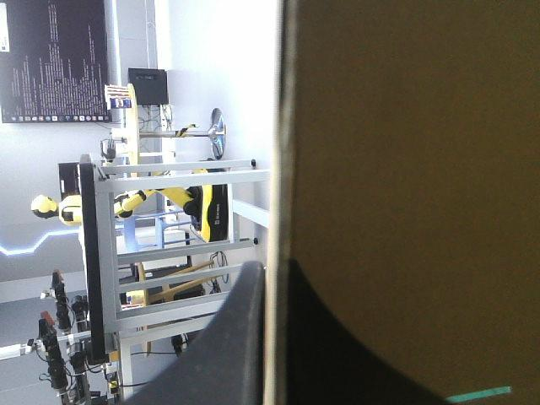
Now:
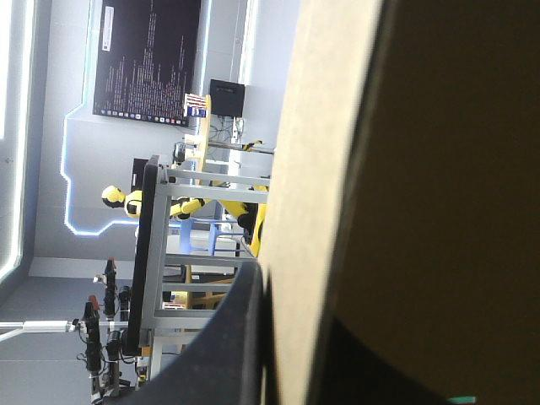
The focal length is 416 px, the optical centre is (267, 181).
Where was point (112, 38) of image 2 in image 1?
[10, 37]
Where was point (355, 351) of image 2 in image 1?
on the gripper
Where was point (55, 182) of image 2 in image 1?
out of view
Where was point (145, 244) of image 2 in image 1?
[94, 248]
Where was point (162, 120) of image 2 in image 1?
[82, 118]
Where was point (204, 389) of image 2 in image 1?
on the gripper
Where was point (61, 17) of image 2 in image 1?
out of view
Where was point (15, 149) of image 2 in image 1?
out of view
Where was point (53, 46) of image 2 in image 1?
out of view
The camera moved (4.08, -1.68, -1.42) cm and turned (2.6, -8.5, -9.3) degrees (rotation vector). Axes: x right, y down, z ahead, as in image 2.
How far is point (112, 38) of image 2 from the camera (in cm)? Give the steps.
Match in image 1: (10, 37)
Lens distortion: small
Without the rotation = (10, 37) rotated by (-2.6, 8.5, 9.3) degrees = (114, 36)
Parallax in x = 114 − 112 = 2 px, too small to triangulate
Estimated depth ≈ 618.2 cm
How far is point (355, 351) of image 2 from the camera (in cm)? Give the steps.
Match in image 1: it moves with the camera, so can't triangulate
Estimated depth ≈ 7.3 cm
